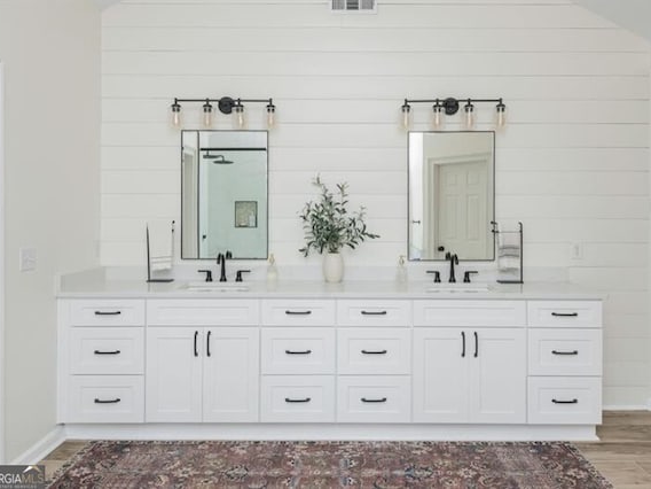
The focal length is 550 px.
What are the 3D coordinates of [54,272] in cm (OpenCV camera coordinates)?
(-159, 16, 329)

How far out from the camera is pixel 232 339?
3.29 metres

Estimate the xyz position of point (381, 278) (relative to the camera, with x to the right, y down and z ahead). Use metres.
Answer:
(0.39, 0.24, 3.86)

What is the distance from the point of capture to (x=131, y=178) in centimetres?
391

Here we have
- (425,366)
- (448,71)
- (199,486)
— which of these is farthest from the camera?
(448,71)

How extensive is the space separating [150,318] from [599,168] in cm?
314

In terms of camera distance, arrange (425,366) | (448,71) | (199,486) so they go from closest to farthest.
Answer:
1. (199,486)
2. (425,366)
3. (448,71)

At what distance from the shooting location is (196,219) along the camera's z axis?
12.8ft

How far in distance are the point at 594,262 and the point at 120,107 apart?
3476 millimetres

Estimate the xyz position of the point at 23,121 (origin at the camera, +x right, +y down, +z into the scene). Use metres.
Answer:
(-1.60, -0.65, 2.98)

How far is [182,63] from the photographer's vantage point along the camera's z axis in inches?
153

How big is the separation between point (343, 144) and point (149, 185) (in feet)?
4.55

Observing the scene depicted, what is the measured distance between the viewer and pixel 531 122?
12.5 ft

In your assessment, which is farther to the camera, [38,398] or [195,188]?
[195,188]

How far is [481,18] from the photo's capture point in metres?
3.83

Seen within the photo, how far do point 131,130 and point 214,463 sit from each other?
2296 mm

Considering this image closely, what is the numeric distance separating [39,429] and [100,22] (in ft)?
8.76

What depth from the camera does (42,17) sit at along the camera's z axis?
3148mm

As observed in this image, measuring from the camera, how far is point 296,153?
3.88 m

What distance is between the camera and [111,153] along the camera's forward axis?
3.90 meters

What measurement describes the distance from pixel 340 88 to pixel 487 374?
2.13 m

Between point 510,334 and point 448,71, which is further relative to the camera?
point 448,71

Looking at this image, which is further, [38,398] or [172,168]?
[172,168]
